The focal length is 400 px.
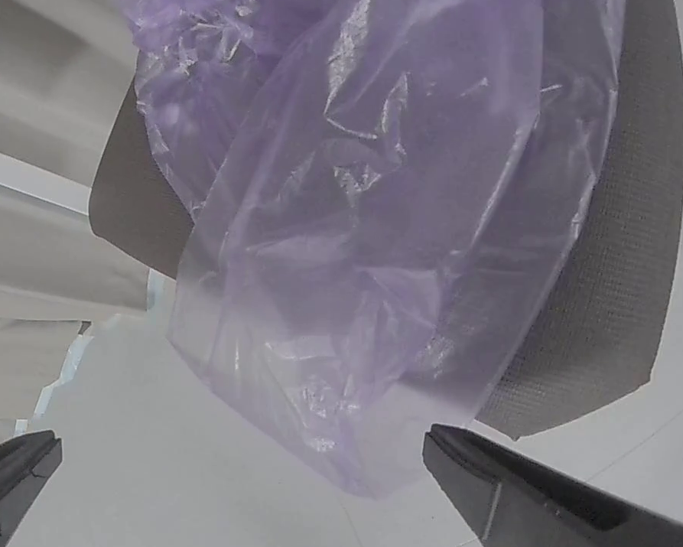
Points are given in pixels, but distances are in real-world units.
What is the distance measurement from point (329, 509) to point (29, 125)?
0.76 metres

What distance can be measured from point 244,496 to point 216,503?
0.241 ft

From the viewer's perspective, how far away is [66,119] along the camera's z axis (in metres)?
0.45

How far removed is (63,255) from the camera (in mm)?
675

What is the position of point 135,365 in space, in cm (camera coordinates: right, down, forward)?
(-49.2, 23.7, 87.2)

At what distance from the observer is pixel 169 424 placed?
77.6cm

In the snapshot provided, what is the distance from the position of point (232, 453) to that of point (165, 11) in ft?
2.33

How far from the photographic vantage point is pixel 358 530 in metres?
0.56

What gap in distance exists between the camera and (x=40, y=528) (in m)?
0.96

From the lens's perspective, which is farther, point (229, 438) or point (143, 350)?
point (143, 350)

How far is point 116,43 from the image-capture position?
0.47 m

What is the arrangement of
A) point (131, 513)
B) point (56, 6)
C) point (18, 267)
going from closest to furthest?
point (56, 6) → point (18, 267) → point (131, 513)

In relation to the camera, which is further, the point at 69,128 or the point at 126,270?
the point at 126,270

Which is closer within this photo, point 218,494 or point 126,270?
point 218,494

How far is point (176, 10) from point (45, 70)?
1.237 ft

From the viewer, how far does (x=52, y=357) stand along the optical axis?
96.5cm

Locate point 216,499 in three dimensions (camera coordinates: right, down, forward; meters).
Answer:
(-0.217, 0.441, 0.680)

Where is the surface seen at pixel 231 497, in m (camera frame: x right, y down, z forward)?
(-0.183, 0.423, 0.668)

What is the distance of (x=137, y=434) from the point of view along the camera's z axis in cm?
81.7

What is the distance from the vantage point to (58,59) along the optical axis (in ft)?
1.33

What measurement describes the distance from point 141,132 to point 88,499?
1.09 m

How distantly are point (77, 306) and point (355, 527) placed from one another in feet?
2.30

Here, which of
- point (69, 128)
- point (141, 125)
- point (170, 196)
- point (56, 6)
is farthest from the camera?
point (69, 128)
